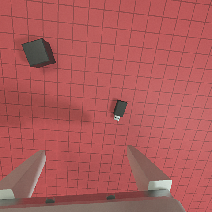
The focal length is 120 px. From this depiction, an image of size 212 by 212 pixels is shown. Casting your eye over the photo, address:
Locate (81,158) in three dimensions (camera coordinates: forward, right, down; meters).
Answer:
(0.175, -0.037, 0.080)

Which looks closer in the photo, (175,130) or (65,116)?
(65,116)

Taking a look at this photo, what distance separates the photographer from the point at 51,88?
145 mm

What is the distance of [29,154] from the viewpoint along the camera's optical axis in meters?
0.165

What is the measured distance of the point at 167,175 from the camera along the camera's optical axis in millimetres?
199

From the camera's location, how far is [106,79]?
149mm

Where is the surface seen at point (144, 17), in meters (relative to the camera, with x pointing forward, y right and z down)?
(0.137, 0.044, -0.100)

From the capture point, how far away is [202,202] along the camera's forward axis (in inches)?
8.73

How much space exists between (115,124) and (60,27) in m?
0.138

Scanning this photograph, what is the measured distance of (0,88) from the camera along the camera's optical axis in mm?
137

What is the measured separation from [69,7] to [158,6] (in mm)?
99

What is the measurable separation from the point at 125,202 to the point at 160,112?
0.133 meters

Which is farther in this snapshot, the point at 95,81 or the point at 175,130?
the point at 175,130

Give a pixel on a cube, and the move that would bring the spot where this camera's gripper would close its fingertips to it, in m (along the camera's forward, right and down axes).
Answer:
(38,53), offset (-0.003, -0.048, -0.101)

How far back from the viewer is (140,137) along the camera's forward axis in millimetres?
176

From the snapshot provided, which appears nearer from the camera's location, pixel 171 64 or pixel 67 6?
pixel 67 6

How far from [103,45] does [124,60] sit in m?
0.030

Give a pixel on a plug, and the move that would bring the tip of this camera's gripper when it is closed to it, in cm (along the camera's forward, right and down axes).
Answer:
(119, 109), offset (3.6, 3.7, -4.2)

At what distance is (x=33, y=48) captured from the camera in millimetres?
112
